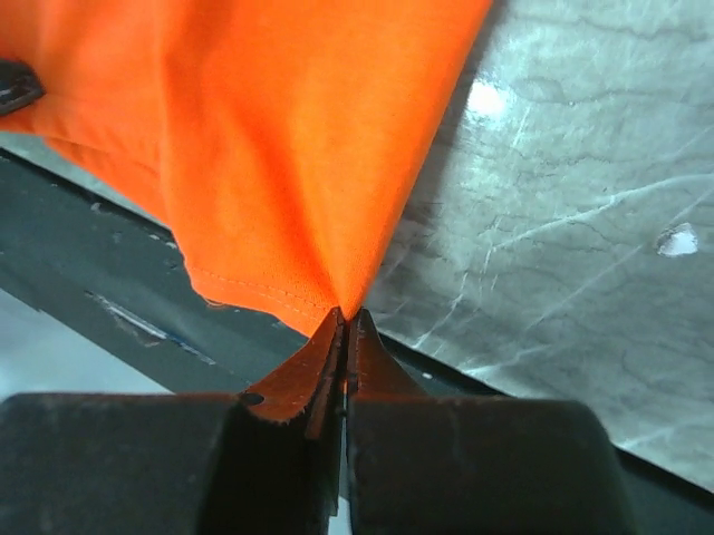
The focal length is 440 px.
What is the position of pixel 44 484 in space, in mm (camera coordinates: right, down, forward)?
(-22, 15, 30)

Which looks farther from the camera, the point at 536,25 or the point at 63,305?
the point at 63,305

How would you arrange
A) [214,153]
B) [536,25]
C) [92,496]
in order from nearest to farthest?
1. [92,496]
2. [536,25]
3. [214,153]

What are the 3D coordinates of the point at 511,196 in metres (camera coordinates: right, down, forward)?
(0.040, -0.019, 0.120)

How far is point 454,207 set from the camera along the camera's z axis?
12.9 centimetres

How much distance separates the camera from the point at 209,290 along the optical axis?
177 mm

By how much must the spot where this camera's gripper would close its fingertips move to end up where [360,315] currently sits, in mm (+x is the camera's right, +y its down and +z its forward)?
(4, -3, -16)

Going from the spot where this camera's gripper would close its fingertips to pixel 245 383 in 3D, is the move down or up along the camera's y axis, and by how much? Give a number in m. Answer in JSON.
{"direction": "down", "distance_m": 0.043}

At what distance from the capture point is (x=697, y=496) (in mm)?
138

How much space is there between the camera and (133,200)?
191 mm

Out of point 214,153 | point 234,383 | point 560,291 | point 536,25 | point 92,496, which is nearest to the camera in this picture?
point 92,496

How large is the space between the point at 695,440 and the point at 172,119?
0.195 m

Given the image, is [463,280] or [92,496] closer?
[92,496]

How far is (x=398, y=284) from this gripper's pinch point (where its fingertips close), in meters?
0.021

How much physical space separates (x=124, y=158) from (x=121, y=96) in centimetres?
2.6

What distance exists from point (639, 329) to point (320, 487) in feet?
0.331

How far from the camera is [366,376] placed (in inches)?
3.43

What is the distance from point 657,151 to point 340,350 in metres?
0.086

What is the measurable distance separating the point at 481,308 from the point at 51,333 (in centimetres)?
33.9

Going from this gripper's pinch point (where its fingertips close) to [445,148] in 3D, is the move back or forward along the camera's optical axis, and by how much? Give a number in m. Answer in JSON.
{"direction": "back", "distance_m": 0.027}

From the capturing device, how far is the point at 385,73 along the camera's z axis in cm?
11.5

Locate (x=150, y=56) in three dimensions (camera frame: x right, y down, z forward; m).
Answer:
(-0.074, -0.072, 0.149)

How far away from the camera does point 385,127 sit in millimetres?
120

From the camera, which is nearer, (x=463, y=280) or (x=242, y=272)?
(x=463, y=280)

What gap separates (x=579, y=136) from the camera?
0.344 ft

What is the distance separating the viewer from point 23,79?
0.180 meters

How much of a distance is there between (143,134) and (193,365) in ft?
0.428
